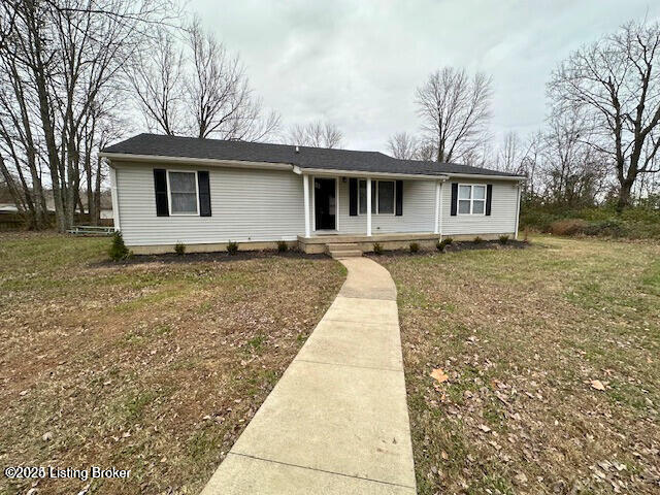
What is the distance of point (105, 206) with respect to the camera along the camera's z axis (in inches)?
1722

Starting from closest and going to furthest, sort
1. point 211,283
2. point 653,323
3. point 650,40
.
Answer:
point 653,323 < point 211,283 < point 650,40

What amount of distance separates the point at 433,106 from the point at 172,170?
946 inches

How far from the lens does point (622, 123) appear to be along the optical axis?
1705cm

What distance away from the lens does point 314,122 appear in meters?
28.8

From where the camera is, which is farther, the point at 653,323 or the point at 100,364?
the point at 653,323

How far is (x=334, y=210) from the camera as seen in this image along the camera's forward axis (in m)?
10.8

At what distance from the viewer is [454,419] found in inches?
87.2

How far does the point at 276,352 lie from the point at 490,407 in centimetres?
213

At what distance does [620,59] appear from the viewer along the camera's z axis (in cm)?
1672

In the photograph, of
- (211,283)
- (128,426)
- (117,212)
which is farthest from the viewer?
(117,212)

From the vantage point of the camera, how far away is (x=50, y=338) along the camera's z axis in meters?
3.52

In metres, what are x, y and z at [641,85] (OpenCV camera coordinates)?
(18.22, -9.49, 16.25)

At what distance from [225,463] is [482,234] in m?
13.2

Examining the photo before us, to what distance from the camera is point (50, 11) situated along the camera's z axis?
452 cm

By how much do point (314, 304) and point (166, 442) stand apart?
293cm

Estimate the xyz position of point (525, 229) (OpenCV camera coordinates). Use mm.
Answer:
(12138, -1121, 17281)

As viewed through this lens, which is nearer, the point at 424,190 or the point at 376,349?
the point at 376,349

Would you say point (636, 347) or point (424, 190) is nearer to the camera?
point (636, 347)

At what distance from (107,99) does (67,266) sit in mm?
14579

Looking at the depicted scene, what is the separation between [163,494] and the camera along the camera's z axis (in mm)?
1559

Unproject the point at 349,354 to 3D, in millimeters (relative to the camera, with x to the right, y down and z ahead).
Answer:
(211, 1178, 3070)

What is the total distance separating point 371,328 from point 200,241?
23.5 feet
